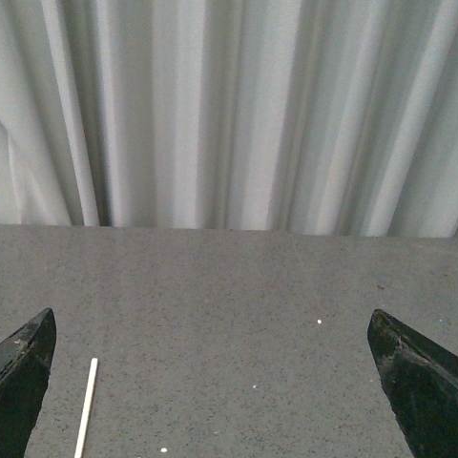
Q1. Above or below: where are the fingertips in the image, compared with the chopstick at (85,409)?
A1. Above.

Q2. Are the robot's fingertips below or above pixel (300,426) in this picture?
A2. Above.

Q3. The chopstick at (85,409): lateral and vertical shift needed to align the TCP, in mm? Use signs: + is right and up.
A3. [-98, -278]

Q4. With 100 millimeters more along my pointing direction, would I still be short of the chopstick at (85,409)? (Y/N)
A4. Y.

